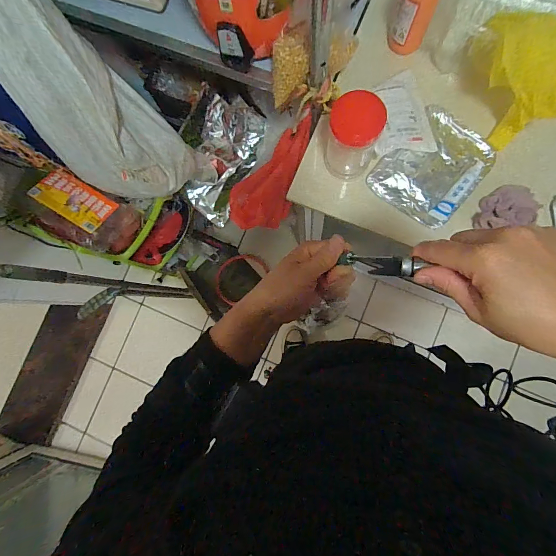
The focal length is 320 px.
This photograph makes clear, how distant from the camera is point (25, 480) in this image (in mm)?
1178

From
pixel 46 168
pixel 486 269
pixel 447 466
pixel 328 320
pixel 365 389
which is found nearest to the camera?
pixel 486 269

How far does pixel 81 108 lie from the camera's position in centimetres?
62.4

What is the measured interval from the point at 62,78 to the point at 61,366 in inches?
47.92

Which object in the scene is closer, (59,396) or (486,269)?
(486,269)

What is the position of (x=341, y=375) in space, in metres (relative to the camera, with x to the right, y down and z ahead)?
(0.093, 0.142, 0.471)

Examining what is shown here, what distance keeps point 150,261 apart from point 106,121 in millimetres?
542

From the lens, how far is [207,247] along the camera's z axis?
136.3 cm

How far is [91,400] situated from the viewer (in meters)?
1.403

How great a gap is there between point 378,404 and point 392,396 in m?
0.022

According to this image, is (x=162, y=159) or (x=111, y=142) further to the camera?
(x=162, y=159)

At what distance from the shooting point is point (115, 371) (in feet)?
4.671

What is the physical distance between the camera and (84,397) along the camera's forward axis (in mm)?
1402

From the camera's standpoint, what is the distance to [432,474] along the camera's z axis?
1.296ft

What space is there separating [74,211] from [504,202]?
918 mm

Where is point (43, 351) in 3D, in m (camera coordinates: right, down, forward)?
(-1.000, 0.313, 1.378)

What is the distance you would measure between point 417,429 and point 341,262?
0.270 m

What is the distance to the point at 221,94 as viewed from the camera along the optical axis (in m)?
0.871

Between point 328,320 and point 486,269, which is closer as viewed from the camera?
point 486,269

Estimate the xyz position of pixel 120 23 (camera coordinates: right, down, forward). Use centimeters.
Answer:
(-35.2, -56.9, 72.2)

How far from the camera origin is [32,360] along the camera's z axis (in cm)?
137.4

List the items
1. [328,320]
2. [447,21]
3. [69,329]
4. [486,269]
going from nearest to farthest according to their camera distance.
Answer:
[486,269], [447,21], [328,320], [69,329]

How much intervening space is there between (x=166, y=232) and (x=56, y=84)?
0.564 metres
